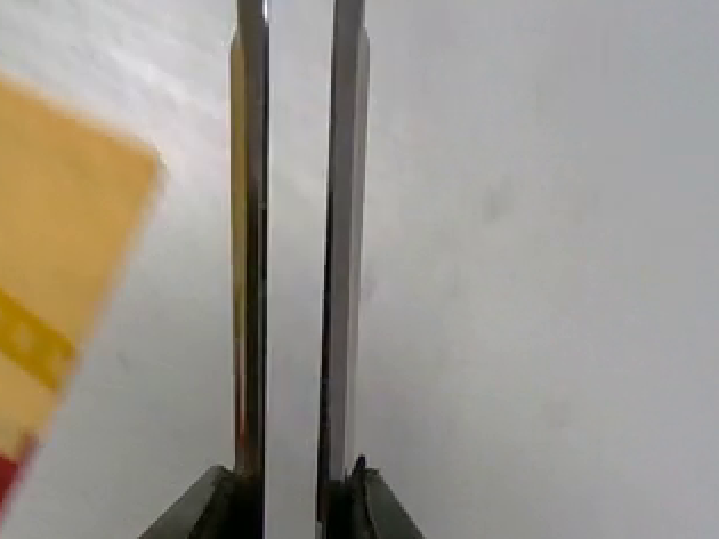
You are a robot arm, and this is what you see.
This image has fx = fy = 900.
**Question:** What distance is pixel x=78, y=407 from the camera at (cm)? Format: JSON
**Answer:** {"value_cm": 23.3}

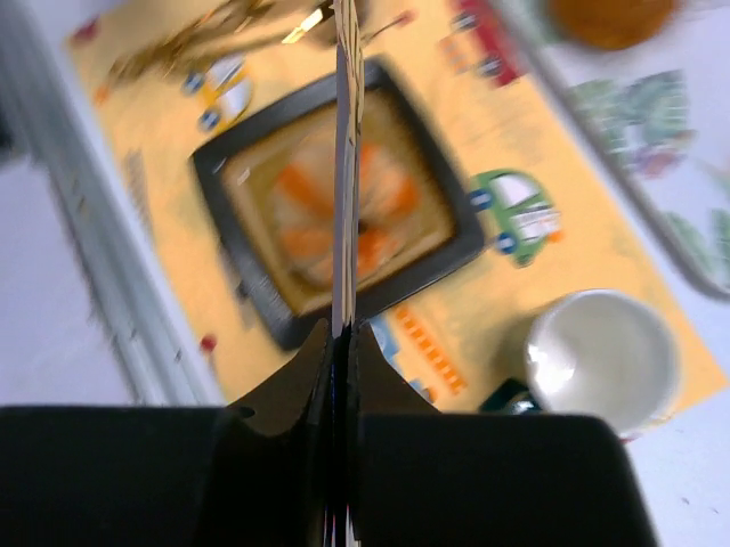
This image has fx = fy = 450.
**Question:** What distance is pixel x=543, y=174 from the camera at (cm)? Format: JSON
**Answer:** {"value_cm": 38.0}

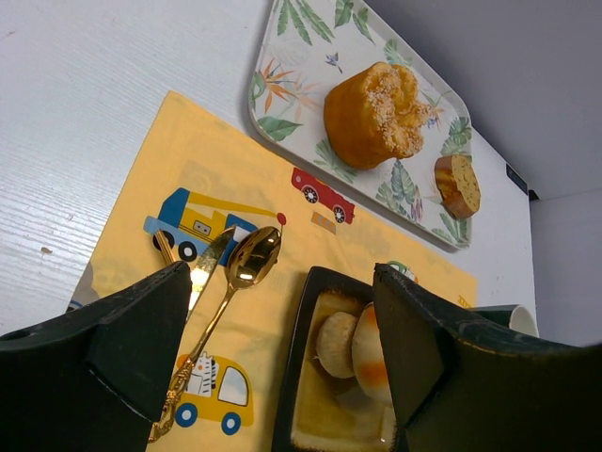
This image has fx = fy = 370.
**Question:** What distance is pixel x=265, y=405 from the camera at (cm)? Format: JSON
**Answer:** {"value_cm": 34.6}

